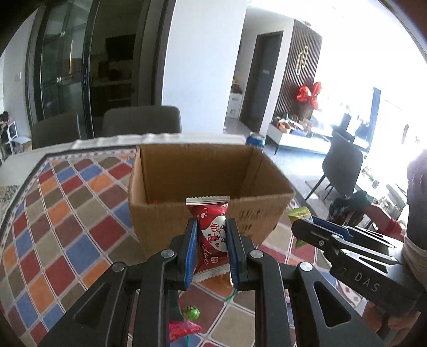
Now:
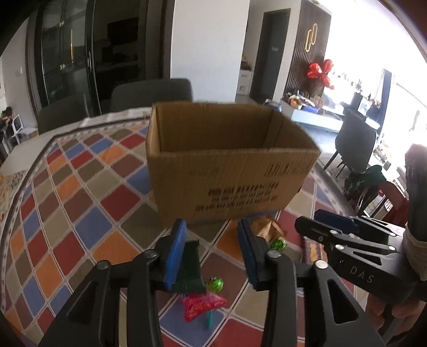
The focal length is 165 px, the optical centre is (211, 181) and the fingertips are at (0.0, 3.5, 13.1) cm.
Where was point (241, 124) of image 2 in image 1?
[221, 164]
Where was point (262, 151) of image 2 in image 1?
[233, 201]
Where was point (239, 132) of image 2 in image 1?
[219, 171]
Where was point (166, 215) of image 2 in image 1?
[148, 251]
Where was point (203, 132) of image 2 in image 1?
[185, 172]
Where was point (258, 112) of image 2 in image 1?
[237, 152]
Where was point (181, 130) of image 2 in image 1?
[164, 170]
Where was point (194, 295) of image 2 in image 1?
[173, 321]
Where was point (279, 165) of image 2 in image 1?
[250, 211]
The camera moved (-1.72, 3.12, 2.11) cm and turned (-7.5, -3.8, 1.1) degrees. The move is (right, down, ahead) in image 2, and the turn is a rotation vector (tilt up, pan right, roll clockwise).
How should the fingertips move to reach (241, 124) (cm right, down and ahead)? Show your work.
Same point in image 1: (221, 164)
Lens distortion: too large to triangulate
Depth by eye ≈ 29.9 cm
Right of the camera ≈ 5.8 cm
Down from the camera ≈ -11.0 cm
From the fingertips = (right, down, depth) - fingertips = (5.8, -11.0, 29.9) - (0.0, 3.5, 13.1) = (5.8, -14.5, 16.8) cm
Between the fingers? no
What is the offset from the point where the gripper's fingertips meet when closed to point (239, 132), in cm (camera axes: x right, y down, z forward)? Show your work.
Same point in image 1: (219, 171)
Lens distortion: too large to triangulate
Depth by eye ≈ 31.2 cm
Right of the camera ≈ 5.5 cm
Down from the camera ≈ -9.8 cm
From the fingertips = (right, down, depth) - fingertips = (5.5, -9.8, 31.2) - (0.0, 3.5, 13.1) = (5.5, -13.3, 18.1) cm
Between the fingers? no
